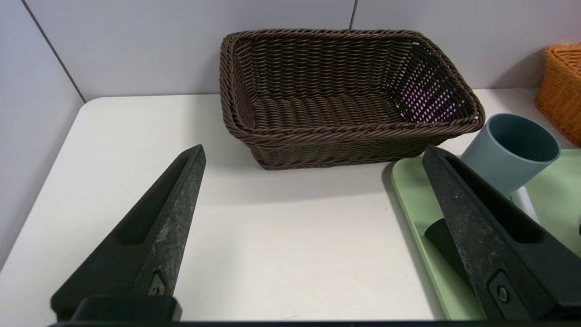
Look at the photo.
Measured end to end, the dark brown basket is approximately 11.7 inches.
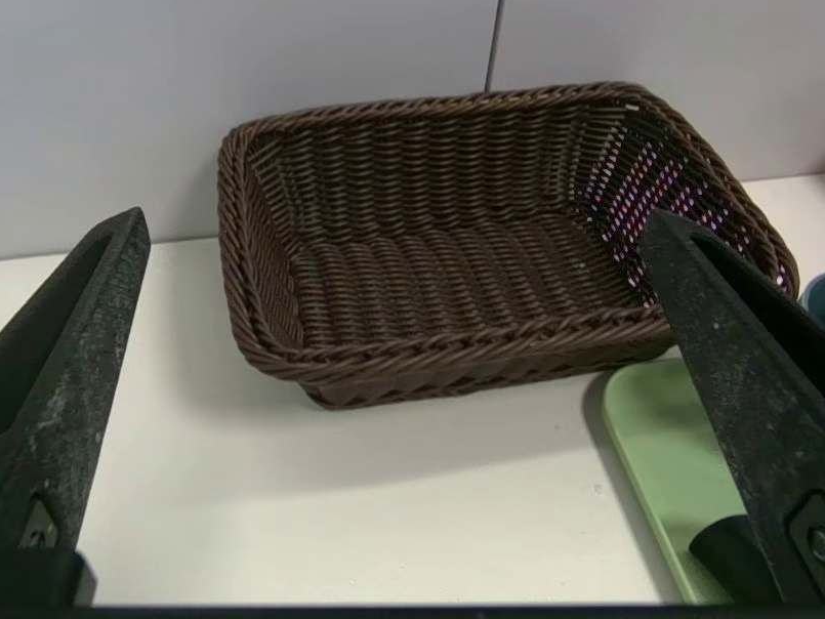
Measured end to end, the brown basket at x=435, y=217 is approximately 11.7 inches.
